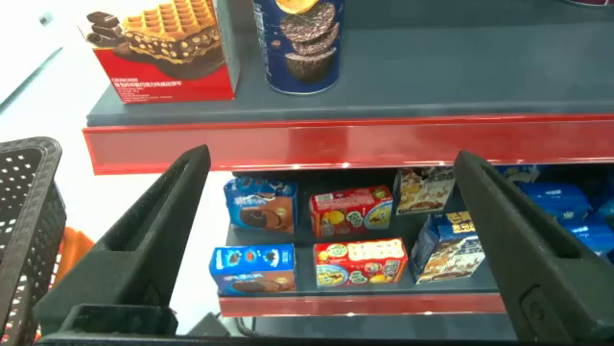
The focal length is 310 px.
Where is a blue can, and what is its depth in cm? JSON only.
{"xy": [299, 24], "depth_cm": 21.2}
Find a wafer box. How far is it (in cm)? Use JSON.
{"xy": [160, 41], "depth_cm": 21.4}
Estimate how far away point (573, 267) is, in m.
0.076
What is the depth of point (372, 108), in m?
0.246
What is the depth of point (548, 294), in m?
0.077
